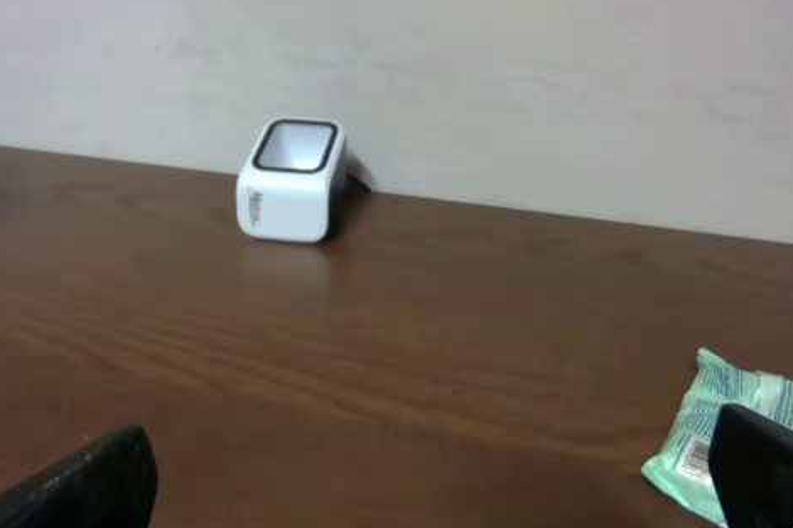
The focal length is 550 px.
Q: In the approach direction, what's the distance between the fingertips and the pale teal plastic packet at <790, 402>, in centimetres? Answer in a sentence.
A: In the pointing direction, the distance still to close between the jaws and the pale teal plastic packet at <790, 402> is 16.7 centimetres.
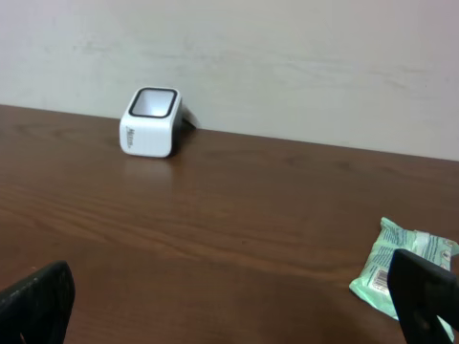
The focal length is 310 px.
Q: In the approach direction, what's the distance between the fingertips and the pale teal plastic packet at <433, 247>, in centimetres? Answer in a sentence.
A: In the pointing direction, the distance still to close between the jaws and the pale teal plastic packet at <433, 247> is 16.7 centimetres.
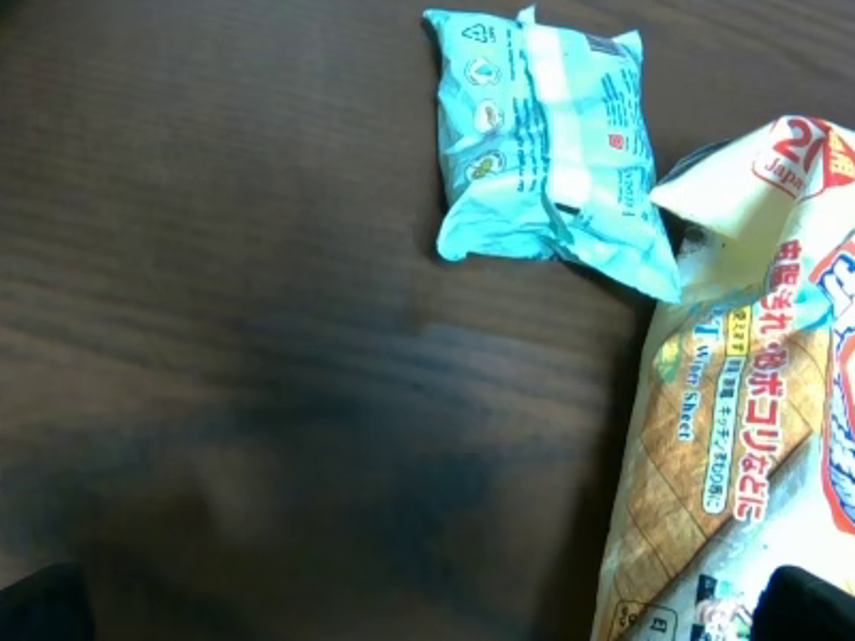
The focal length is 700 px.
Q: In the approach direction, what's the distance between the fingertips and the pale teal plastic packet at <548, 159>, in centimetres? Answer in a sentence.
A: In the pointing direction, the distance still to close between the jaws and the pale teal plastic packet at <548, 159> is 15.5 centimetres.
